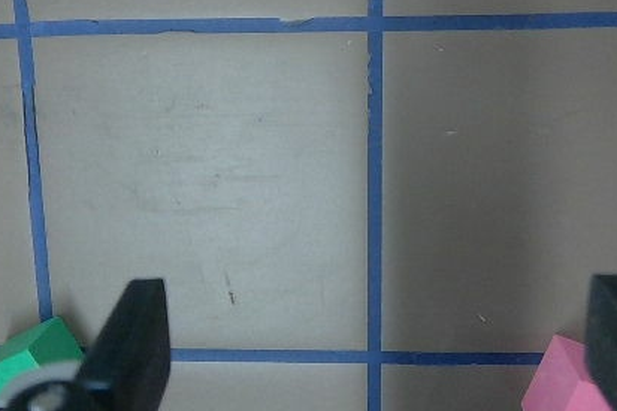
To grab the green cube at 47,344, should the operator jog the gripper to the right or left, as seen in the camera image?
left
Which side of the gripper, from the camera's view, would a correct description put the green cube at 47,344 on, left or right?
left
